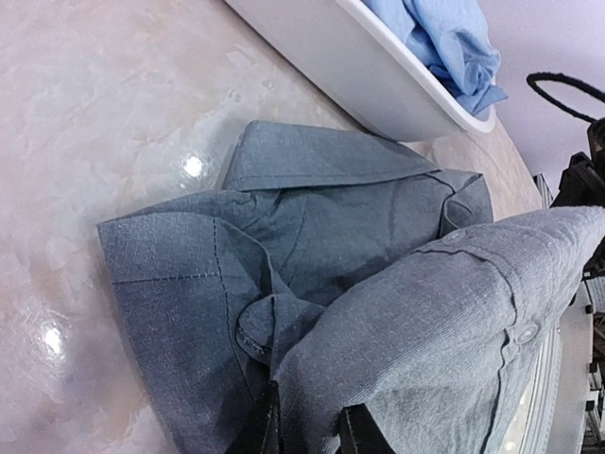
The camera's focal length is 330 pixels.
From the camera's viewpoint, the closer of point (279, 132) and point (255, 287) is point (255, 287).
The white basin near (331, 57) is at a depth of 18.6 centimetres.
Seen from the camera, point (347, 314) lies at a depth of 10.9 centimetres.
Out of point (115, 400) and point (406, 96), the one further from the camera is point (406, 96).
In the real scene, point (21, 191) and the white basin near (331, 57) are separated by 18.1 centimetres, point to point.
